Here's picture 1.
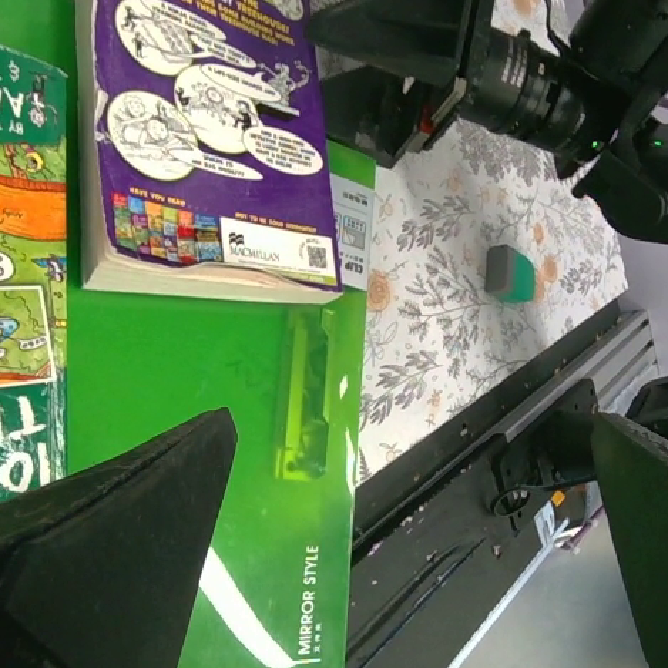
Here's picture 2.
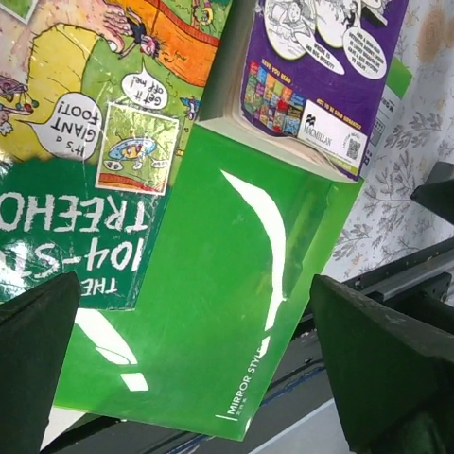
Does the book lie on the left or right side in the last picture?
right
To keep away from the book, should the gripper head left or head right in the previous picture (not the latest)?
right
